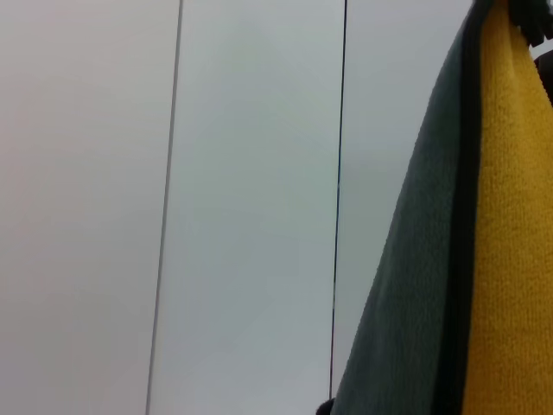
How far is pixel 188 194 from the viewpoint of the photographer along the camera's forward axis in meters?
0.565

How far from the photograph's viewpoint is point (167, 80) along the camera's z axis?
53.5cm

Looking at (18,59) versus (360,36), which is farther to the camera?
(360,36)

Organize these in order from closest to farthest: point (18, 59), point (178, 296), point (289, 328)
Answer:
point (18, 59)
point (178, 296)
point (289, 328)

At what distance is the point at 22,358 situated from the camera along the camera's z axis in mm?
444

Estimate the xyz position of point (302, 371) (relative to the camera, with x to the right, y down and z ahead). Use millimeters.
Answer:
(46, 234, 764)

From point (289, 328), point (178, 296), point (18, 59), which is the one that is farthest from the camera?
point (289, 328)

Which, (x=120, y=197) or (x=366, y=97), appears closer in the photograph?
(x=120, y=197)

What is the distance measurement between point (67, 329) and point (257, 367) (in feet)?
0.918

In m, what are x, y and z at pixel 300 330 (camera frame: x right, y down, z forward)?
(0.042, 0.172, 0.748)

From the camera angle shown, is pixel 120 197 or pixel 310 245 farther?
pixel 310 245

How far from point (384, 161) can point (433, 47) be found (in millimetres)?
180

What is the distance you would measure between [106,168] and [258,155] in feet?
0.713

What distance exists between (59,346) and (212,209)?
0.212 m

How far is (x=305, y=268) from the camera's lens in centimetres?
74.8

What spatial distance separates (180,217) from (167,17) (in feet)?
0.668

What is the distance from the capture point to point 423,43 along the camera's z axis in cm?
79.5

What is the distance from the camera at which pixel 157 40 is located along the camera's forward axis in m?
0.526

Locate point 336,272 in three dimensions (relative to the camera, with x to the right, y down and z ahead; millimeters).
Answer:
(103, 98, 822)

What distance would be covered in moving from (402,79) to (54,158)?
1.783 ft

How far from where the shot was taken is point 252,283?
0.656 m

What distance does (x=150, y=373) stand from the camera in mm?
550

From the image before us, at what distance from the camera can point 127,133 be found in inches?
19.75
